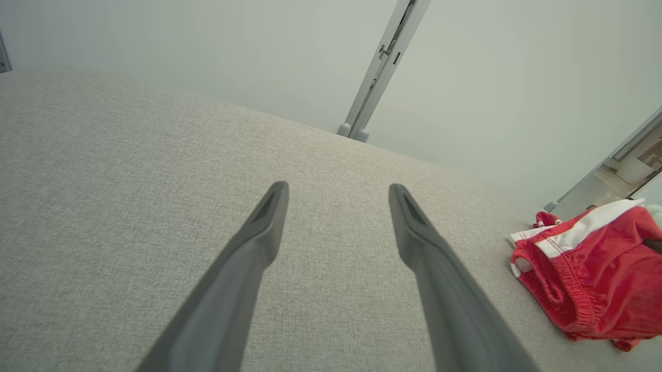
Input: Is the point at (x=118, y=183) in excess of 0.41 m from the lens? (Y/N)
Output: N
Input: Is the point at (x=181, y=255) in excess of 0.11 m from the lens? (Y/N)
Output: Y
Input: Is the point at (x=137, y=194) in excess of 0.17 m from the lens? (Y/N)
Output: Y
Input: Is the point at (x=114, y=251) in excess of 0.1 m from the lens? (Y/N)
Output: Y
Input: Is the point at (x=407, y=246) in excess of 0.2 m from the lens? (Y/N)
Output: N
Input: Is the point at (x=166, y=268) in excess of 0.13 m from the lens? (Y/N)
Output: Y
